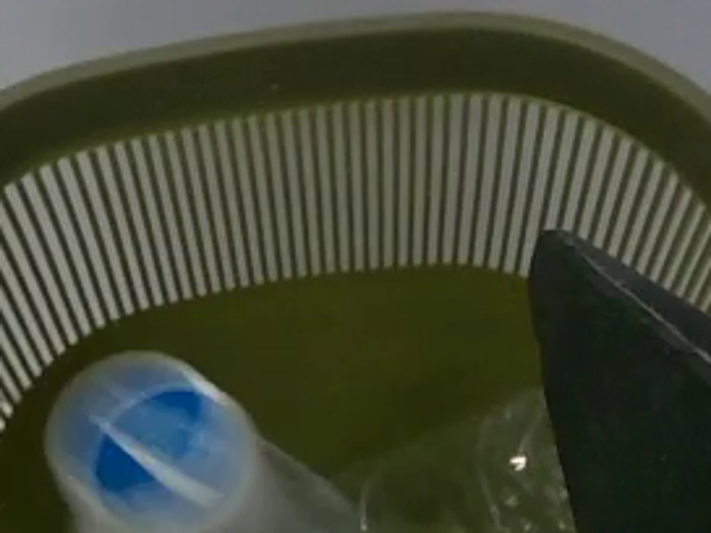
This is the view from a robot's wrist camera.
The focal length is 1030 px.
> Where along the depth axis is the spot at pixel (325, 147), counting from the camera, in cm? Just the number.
34
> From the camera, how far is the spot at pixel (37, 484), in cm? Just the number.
36
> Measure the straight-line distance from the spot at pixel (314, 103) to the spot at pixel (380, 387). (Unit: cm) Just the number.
14
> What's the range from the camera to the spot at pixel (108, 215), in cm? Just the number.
33
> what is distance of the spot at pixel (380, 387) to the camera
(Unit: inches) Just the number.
17
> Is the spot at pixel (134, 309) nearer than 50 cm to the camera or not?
yes
